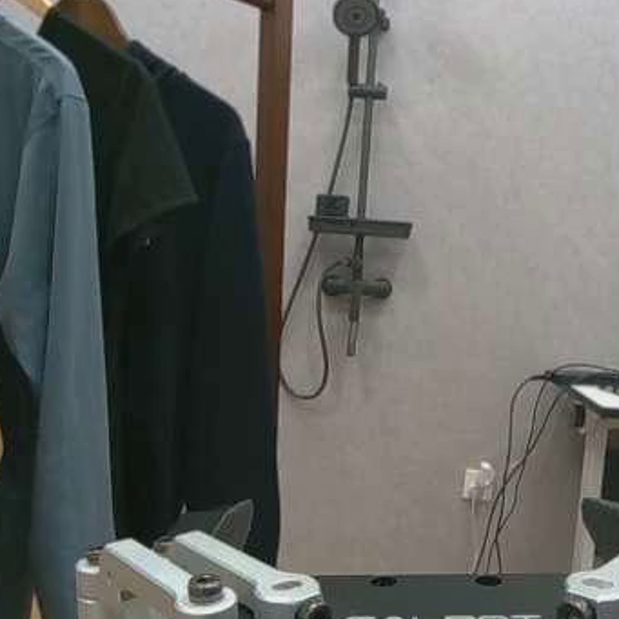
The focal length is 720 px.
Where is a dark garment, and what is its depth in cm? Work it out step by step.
Location: (200, 443)
Endpoints: (131, 303), (264, 303)
Size in the image = 264 - 131 = 133 px
Real size ≈ 14.7 cm
Depth = focal length * real size / size in the image = 720 * 14.7 / 133 = 79.6 cm
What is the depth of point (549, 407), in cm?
198.8
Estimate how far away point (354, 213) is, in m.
1.921
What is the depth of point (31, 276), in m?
0.652
